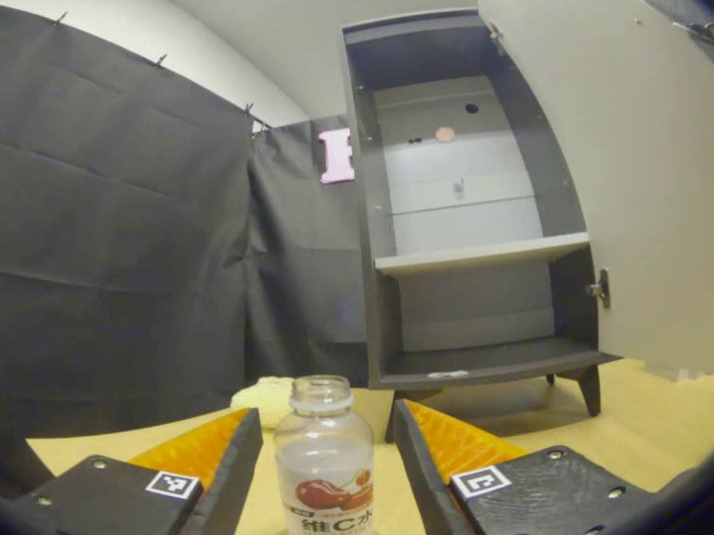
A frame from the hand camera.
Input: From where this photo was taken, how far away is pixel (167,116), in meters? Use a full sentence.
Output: In this image, the depth of pixel (167,116) is roughly 1.04 meters.
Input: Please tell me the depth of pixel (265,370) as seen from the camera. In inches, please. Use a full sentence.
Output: Pixel (265,370) appears at a camera distance of 45 inches.
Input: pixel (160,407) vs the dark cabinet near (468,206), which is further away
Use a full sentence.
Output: From the camera's viewpoint, the farther of pixel (160,407) and the dark cabinet near (468,206) is pixel (160,407).
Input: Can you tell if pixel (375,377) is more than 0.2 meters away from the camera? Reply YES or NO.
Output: YES
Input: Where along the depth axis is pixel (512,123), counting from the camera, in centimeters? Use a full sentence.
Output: Pixel (512,123) sits 65 centimeters from the camera.
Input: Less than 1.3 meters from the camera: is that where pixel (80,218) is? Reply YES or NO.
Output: YES
